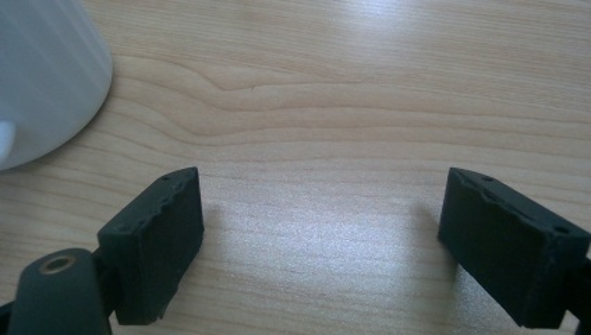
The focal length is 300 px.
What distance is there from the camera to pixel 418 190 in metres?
0.112

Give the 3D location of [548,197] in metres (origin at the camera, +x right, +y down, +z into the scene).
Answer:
(0.093, 0.011, 0.110)

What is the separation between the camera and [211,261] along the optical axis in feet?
0.328

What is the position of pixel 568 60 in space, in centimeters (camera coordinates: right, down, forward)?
(12.8, -5.0, 14.1)

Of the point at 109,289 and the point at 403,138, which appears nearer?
the point at 109,289

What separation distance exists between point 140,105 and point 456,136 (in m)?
0.133

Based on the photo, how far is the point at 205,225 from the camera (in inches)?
4.16

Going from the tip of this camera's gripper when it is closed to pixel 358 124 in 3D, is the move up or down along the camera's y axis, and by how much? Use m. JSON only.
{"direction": "up", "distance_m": 0.024}

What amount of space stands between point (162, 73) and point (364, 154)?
98 millimetres

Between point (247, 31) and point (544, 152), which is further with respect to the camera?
point (247, 31)

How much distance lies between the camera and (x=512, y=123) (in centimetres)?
12.5

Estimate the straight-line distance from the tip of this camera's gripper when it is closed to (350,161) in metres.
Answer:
0.016

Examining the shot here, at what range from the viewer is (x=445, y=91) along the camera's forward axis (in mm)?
133

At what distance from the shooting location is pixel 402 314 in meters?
0.093

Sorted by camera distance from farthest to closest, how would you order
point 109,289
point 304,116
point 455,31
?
1. point 455,31
2. point 304,116
3. point 109,289

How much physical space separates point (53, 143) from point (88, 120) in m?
0.015

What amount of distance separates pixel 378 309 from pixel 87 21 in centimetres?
14.6

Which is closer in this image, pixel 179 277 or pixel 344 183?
pixel 179 277

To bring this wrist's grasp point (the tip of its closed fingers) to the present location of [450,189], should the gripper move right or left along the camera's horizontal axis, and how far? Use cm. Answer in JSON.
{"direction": "right", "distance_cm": 3.4}

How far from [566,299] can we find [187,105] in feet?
0.435

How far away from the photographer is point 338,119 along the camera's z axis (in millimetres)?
126

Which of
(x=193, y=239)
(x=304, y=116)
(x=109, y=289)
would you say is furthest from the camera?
(x=304, y=116)

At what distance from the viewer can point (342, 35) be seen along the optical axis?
15.0 cm

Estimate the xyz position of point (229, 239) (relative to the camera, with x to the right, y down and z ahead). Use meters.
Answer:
(-0.022, 0.025, 0.103)

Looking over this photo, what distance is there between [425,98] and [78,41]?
0.137m

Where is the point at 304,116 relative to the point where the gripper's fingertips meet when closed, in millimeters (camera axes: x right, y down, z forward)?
(-5, -28, 15)

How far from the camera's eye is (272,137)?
122mm
